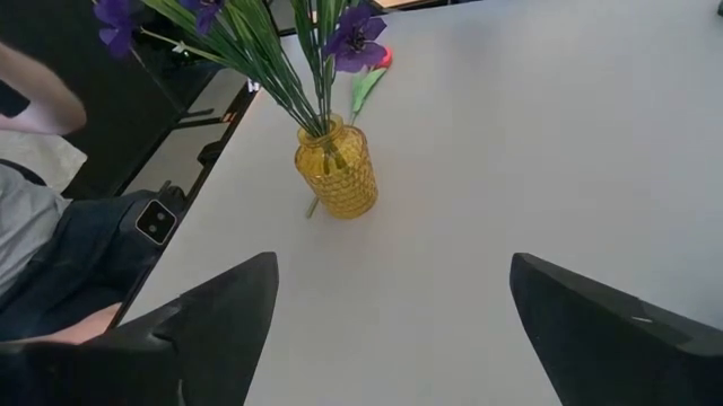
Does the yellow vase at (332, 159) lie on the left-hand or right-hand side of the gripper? That's left.
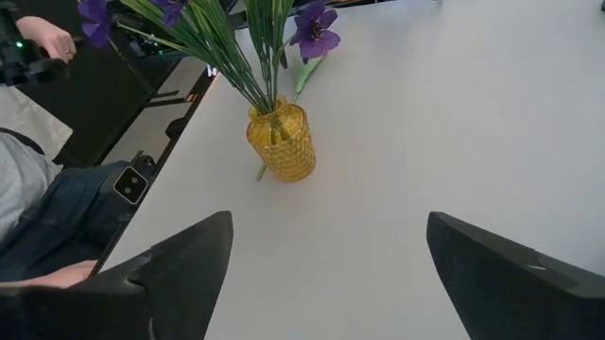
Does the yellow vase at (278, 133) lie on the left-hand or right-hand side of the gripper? That's left.
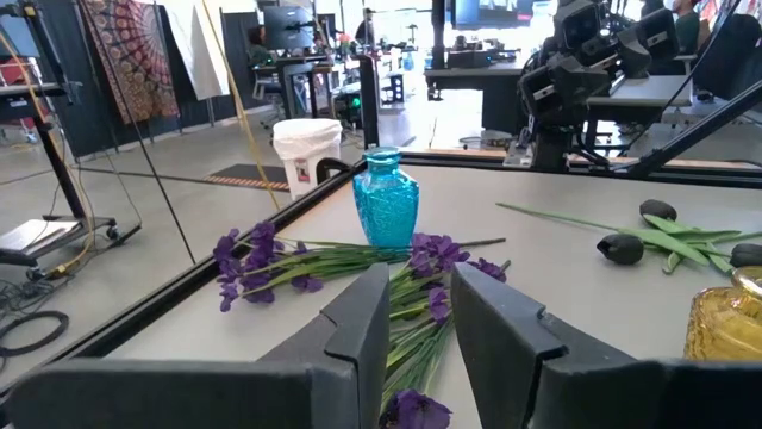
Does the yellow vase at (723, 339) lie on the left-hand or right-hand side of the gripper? That's right.
